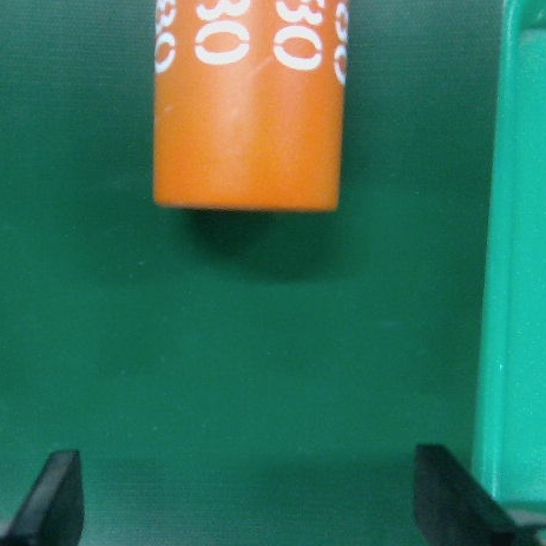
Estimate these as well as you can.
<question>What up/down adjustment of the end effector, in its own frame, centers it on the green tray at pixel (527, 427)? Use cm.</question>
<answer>In the end effector's frame, the vertical correction needed to align with the green tray at pixel (527, 427) is 2.1 centimeters down.</answer>
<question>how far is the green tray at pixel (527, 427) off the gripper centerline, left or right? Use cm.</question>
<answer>12.7 centimeters to the right to line up with the green tray at pixel (527, 427).</answer>
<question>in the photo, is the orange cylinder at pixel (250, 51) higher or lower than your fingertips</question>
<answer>The orange cylinder at pixel (250, 51) is higher in the photo.</answer>
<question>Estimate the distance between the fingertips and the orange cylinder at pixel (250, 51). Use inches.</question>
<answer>Roughly 4.4 inches.</answer>
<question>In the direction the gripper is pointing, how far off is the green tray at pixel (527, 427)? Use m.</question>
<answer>Still 0.073 meters.</answer>
